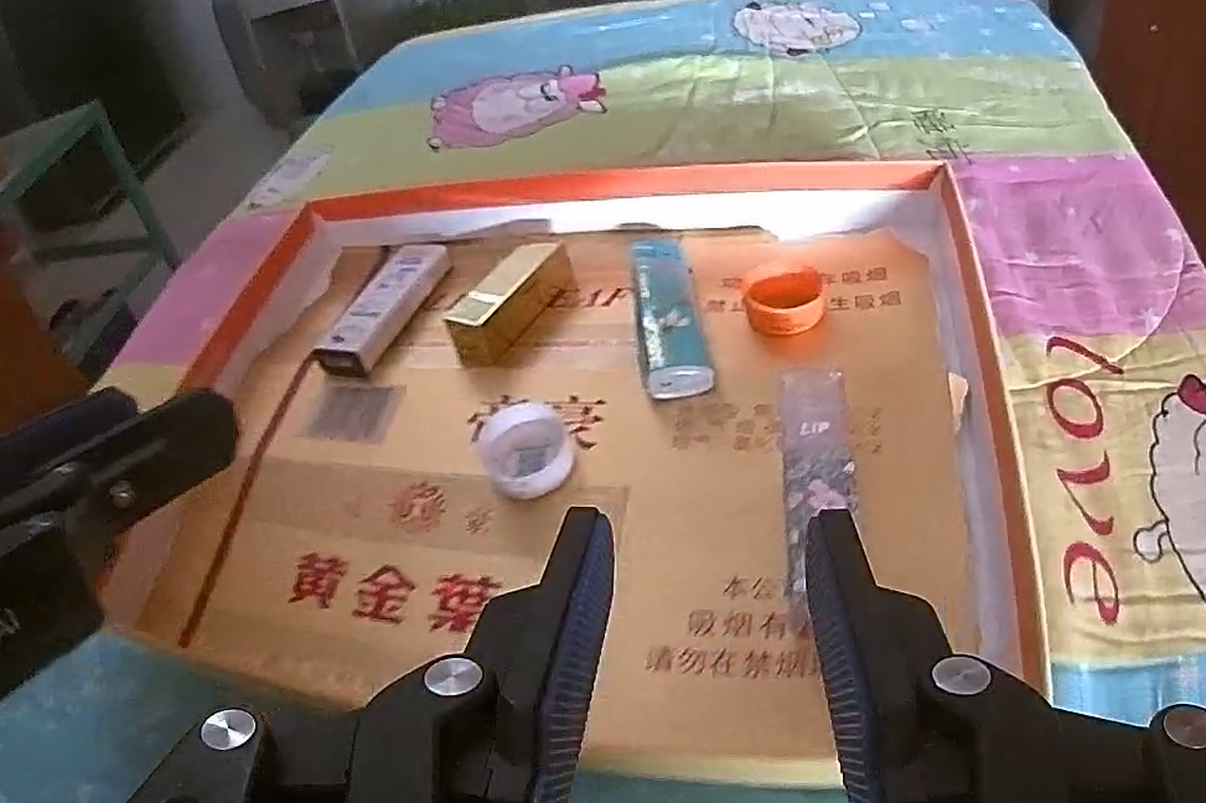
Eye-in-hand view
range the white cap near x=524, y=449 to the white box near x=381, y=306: 4 inches
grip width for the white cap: 1 inch
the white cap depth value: 9 inches
